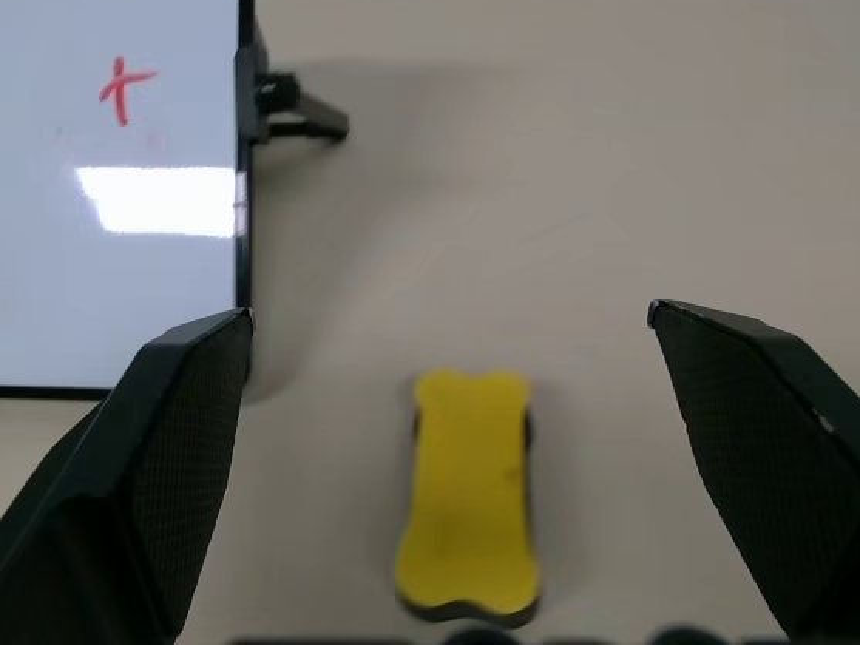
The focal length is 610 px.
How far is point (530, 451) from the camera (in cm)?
21.1
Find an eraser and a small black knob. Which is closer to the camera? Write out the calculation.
Eraser: at (468, 494), depth ~ 19.3 cm
Small black knob: at (291, 102), depth ~ 22.2 cm
Compare the depths: 19.3 < 22.2
Answer: eraser
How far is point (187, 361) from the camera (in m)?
0.07
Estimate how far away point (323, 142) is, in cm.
30.6
